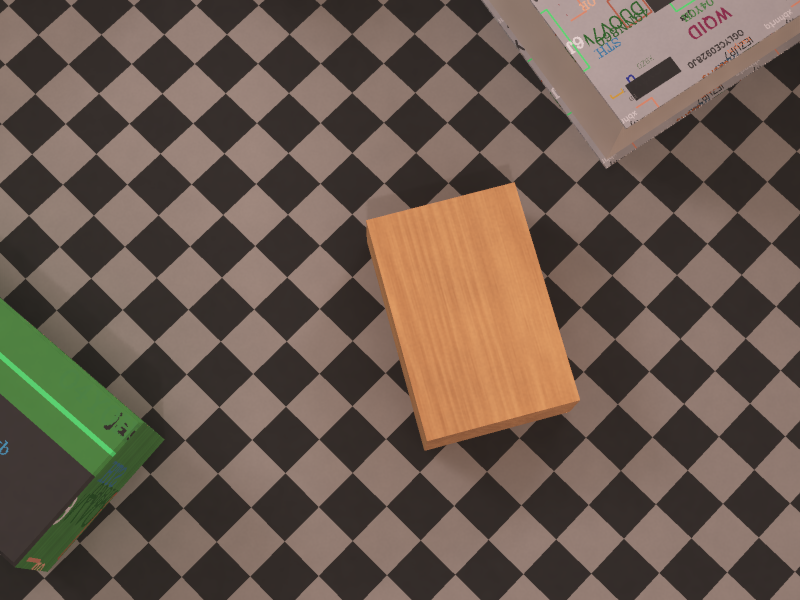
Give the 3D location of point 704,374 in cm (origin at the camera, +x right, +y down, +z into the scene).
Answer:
(8.4, 2.1, 38.3)

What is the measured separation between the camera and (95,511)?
366 millimetres

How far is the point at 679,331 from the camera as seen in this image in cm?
38.6

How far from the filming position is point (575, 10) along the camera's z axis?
0.37m

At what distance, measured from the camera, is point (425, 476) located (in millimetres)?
376

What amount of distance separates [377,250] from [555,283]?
2.13 inches

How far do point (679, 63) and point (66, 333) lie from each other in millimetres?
182

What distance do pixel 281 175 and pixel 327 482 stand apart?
0.09 metres

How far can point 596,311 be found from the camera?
0.39 metres

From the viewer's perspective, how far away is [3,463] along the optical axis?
340mm

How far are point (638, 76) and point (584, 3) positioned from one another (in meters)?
0.03

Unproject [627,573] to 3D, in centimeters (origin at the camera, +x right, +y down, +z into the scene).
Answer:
(6.1, 7.3, 37.1)

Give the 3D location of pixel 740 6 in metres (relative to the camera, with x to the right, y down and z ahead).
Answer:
(0.091, -0.078, 0.372)

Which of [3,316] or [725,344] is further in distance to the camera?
[725,344]

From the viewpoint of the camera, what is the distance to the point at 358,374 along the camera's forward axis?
382 millimetres

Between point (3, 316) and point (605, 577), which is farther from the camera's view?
point (605, 577)

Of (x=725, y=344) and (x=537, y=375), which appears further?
(x=725, y=344)

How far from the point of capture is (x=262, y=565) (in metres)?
0.37

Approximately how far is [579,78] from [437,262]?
6.4 centimetres

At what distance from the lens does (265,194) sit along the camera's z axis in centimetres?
39.3

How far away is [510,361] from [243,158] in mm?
98
